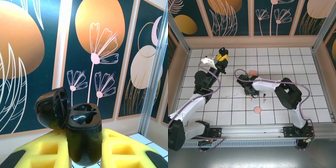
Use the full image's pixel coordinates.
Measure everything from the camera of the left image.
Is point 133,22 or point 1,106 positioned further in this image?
point 133,22

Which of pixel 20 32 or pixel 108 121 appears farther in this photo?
pixel 108 121

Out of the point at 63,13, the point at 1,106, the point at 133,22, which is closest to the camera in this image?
the point at 1,106

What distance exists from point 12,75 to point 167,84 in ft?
2.58

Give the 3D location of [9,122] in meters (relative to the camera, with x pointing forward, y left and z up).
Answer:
(0.474, 0.257, -0.133)

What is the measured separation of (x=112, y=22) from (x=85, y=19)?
14.3 centimetres

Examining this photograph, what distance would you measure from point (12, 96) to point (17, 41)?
0.587ft

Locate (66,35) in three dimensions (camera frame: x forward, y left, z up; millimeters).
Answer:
(510, 65, 179)

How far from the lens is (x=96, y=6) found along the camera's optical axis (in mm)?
546

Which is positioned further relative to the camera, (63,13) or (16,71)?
(63,13)

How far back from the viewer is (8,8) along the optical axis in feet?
1.31

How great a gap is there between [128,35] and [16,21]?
0.49 metres

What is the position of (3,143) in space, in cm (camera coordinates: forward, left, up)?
(47.7, 28.2, -20.9)

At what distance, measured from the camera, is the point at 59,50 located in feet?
1.67

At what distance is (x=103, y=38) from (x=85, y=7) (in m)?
0.14

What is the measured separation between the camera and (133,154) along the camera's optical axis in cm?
6.3

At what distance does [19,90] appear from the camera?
46.8 centimetres

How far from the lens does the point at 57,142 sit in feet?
0.23

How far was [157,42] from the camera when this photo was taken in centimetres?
80.3

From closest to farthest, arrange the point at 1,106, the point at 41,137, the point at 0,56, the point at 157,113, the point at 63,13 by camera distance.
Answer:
the point at 41,137 < the point at 0,56 < the point at 1,106 < the point at 63,13 < the point at 157,113

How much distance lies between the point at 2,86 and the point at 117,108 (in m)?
0.55

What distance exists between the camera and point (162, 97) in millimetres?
805

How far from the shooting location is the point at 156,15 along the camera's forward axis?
2.451 feet
